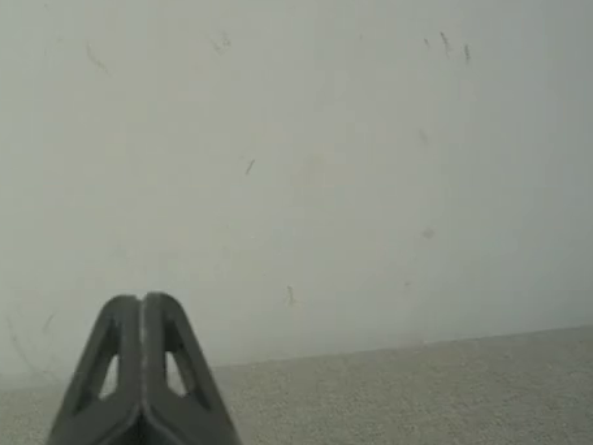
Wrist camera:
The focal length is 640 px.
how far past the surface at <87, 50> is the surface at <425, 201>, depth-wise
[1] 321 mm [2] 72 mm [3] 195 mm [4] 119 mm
[4] 119 mm
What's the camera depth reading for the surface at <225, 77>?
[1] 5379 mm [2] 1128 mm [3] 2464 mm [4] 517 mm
[4] 517 mm
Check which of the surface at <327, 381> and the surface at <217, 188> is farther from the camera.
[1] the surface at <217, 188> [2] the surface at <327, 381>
[1] the surface at <217, 188>
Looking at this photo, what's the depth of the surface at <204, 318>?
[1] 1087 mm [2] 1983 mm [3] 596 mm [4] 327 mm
[3] 596 mm
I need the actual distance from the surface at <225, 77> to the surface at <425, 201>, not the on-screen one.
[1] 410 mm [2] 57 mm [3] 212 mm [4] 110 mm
[3] 212 mm
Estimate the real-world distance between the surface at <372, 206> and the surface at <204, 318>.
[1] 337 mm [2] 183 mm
[2] 183 mm
